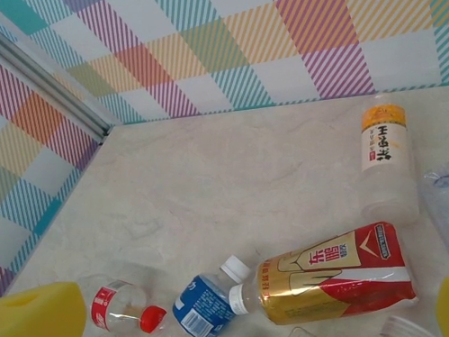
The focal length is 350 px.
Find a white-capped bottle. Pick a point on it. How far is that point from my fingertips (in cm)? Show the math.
Where the fingertips would meet: at (258, 297), depth ≈ 9.3 cm
White-capped bottle: at (386, 186), depth ≈ 35.0 cm
Forward = object depth - fingertip depth = 35.0 - 9.3 = 25.7 cm
Right of the fingertips ≈ 13.1 cm
Down from the fingertips ≈ -1.4 cm
Straight-line distance = √(forward² + right² + down²) = √(25.7² + 13.1² + (-1.4)²) = 28.9 cm
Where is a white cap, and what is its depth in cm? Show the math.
Pixel: (234, 267)
Edges: (225, 260), (246, 278)
Apparent size = √((246 - 225)² + (278 - 260)²) = 28 px
Real size ≈ 3.0 cm
Distance = focal length × real size / apparent size = 350 × 3.0 / 28 = 37.5 cm
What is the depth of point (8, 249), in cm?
74.1
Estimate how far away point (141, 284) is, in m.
0.506
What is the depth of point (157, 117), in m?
0.785
